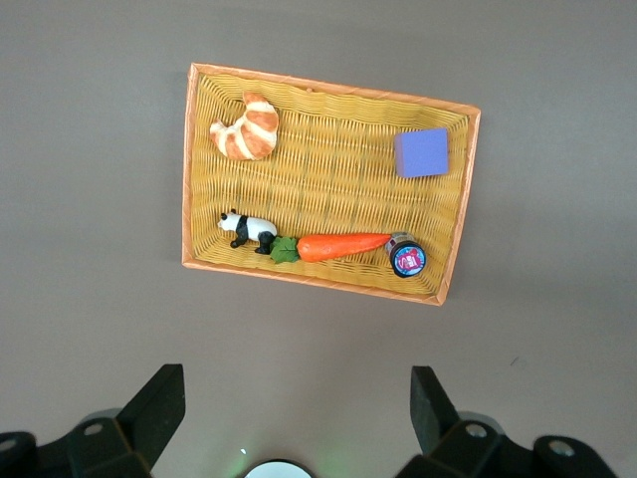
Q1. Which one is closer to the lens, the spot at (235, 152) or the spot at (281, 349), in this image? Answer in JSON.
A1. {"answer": "spot at (235, 152)"}

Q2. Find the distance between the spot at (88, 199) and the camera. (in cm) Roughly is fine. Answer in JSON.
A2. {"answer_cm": 61}

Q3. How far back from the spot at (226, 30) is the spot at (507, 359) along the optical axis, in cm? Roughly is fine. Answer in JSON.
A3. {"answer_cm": 10}

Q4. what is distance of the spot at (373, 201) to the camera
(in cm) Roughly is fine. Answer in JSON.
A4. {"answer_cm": 60}

